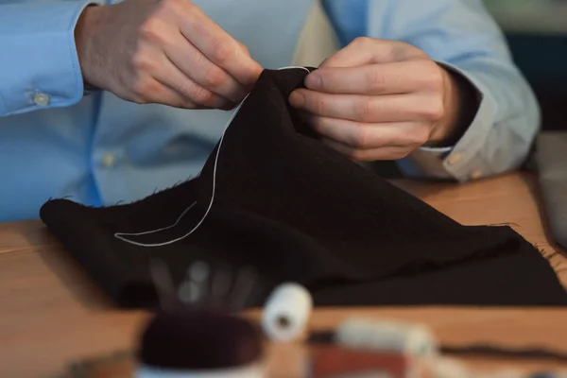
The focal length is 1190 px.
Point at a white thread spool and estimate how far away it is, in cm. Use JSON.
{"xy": [387, 337], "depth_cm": 61.5}
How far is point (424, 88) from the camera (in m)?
0.925
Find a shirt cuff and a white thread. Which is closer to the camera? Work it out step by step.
Shirt cuff: pixel (463, 149), depth ≈ 101.9 cm
White thread: pixel (190, 206), depth ≈ 86.1 cm
Depths: 86.1 < 101.9
Closer to the camera: white thread
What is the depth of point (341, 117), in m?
0.891
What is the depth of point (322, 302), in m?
0.736
